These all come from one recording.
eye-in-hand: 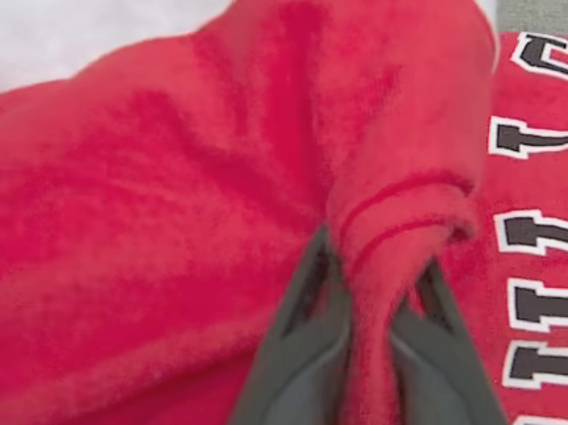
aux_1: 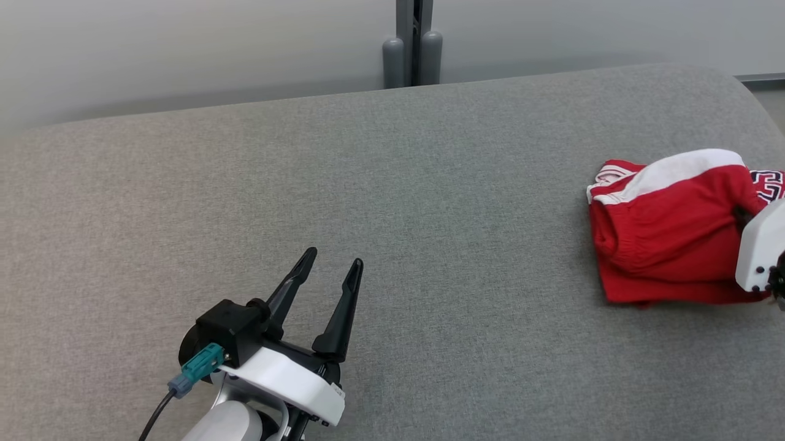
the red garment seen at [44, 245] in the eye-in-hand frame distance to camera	113 mm
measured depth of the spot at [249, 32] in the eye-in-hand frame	105 mm
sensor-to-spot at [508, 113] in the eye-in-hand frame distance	169 mm
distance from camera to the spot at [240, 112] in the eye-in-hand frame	107 mm
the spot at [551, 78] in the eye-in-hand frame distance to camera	176 mm
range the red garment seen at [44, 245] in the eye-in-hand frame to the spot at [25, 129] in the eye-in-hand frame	21 mm
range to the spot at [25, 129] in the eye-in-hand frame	118 mm
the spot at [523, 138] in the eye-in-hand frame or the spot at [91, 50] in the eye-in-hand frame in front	the spot at [91, 50] in the eye-in-hand frame
